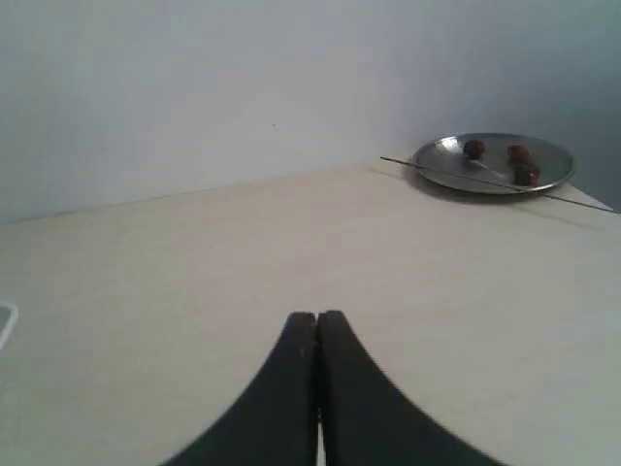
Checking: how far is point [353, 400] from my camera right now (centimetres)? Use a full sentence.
The distance from the camera to point [353, 400] is 7.8 cm.
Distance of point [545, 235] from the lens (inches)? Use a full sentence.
Relative to the camera, point [545, 235] sits at a depth of 19.8 in.
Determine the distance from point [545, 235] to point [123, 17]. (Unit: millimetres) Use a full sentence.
Measured point to point, point [545, 235] and point [123, 17] are 518 mm apart.
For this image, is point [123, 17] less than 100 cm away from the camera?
Yes
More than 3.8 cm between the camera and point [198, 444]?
Yes
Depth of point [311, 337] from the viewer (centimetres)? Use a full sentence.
Point [311, 337] has a depth from the camera of 10.1 cm.
